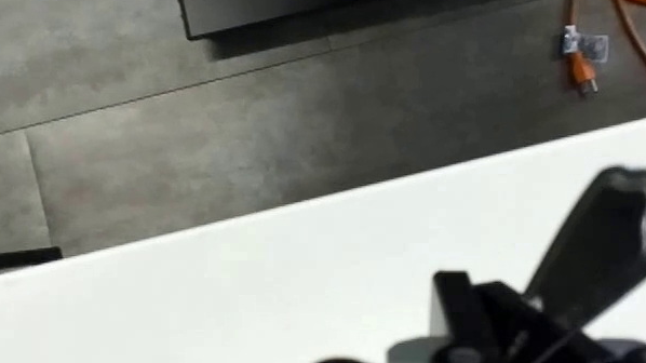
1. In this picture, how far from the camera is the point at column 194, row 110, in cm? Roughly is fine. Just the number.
120
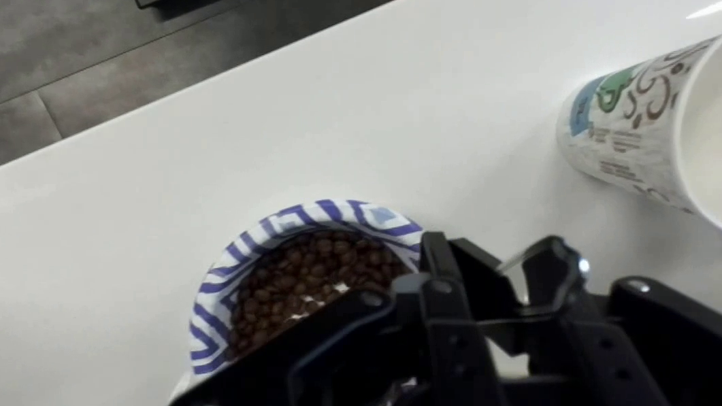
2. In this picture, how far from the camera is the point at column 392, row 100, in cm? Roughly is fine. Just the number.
29
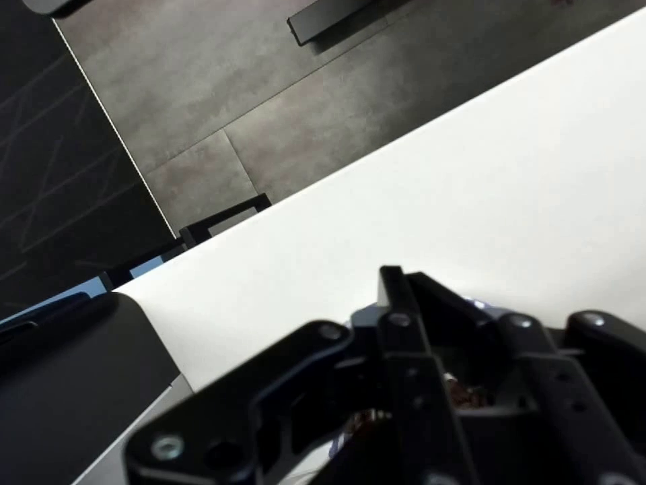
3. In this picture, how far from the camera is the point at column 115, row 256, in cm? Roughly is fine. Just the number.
146
